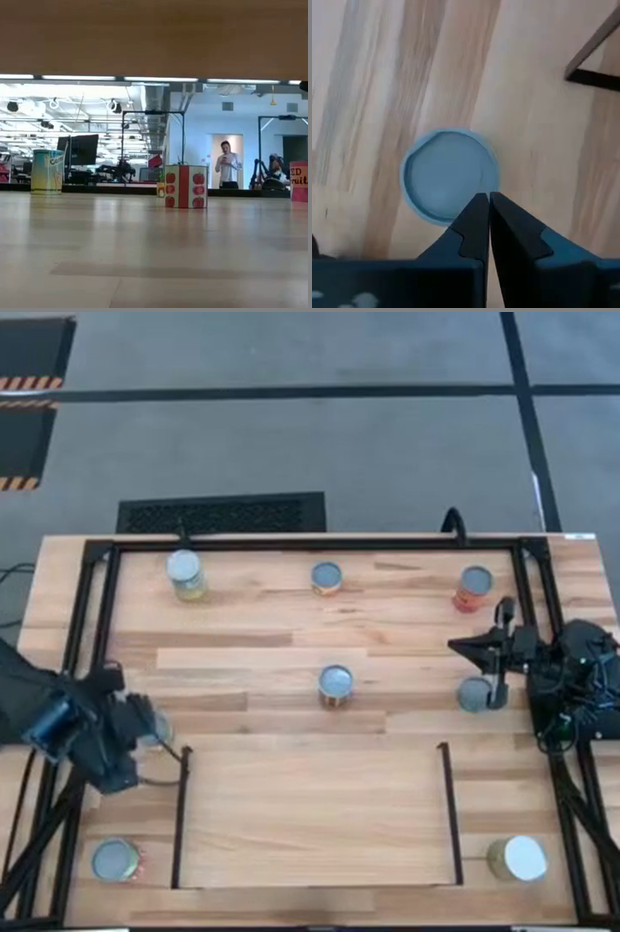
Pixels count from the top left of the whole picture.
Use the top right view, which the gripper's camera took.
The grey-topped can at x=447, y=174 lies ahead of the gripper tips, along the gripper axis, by 8.5 centimeters.
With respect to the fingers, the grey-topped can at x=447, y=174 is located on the left.
